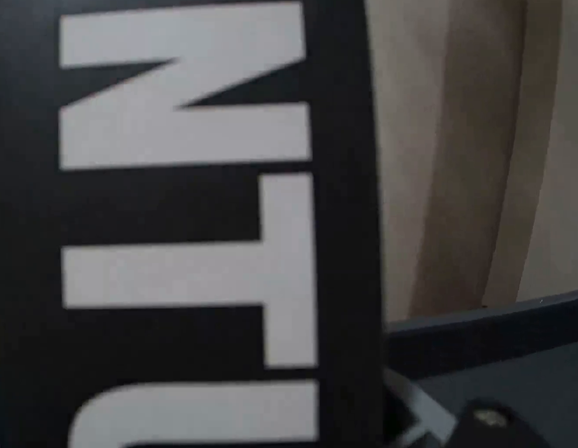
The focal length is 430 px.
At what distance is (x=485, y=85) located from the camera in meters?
1.594

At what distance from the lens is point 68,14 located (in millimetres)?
52

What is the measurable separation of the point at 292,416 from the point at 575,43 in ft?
5.865

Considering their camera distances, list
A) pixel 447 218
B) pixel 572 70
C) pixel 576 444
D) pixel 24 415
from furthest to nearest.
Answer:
pixel 447 218, pixel 572 70, pixel 576 444, pixel 24 415

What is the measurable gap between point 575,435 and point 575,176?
5.072 ft

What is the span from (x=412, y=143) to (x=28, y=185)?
1.647m

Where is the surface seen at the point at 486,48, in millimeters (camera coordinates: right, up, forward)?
(722, 619, 1552)

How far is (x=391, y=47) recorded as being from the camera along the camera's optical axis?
146.9 centimetres

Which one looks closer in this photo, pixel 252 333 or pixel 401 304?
pixel 252 333

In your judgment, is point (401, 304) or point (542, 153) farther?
point (401, 304)

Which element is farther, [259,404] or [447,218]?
[447,218]

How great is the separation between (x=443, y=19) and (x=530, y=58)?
357 millimetres

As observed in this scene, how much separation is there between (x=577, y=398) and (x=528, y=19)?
159.7 centimetres

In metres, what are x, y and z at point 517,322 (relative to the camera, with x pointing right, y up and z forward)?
(0.183, -0.078, 0.353)

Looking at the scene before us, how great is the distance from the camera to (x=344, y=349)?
58 mm

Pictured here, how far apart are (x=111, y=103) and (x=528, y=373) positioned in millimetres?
406

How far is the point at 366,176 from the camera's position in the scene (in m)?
0.059

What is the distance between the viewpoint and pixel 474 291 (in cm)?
188.3

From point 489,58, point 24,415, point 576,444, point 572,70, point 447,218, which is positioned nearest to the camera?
point 24,415

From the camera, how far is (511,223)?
1.702 meters

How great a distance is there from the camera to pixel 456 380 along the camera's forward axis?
0.347m

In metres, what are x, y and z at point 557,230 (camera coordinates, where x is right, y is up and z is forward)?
(0.937, -0.024, 1.532)

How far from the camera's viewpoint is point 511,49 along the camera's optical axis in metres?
1.574
